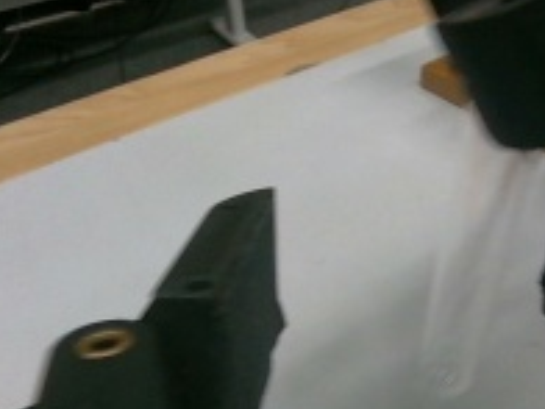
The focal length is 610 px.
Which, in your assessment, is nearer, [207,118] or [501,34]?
[501,34]

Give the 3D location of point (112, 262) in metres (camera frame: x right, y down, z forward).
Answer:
(-0.071, 0.027, 0.287)

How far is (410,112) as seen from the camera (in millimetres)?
359

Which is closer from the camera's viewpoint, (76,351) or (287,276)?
(76,351)

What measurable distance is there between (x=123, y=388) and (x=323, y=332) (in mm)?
183

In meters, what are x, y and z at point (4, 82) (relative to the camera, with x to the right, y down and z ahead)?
(-0.736, -0.339, 1.807)

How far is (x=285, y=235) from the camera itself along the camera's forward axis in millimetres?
289

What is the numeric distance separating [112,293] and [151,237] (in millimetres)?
36

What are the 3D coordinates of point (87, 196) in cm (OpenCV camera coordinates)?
(-9.3, -0.4, 32.7)

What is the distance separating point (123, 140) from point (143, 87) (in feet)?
0.332

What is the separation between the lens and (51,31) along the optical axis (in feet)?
6.695

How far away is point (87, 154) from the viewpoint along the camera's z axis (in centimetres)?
35.7

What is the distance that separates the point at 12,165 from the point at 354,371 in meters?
0.266

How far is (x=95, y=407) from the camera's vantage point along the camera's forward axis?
0.064 meters

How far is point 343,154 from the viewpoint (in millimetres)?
334

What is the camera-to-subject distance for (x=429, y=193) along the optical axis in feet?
0.986

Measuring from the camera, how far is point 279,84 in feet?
1.313

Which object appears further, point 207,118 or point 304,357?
point 207,118

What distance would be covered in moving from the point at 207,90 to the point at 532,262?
0.269 meters

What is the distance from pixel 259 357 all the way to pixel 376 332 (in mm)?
155

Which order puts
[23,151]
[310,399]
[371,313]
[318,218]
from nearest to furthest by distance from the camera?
[310,399], [371,313], [318,218], [23,151]

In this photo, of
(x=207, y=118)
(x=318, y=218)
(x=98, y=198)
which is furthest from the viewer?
(x=207, y=118)

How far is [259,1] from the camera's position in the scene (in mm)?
2130
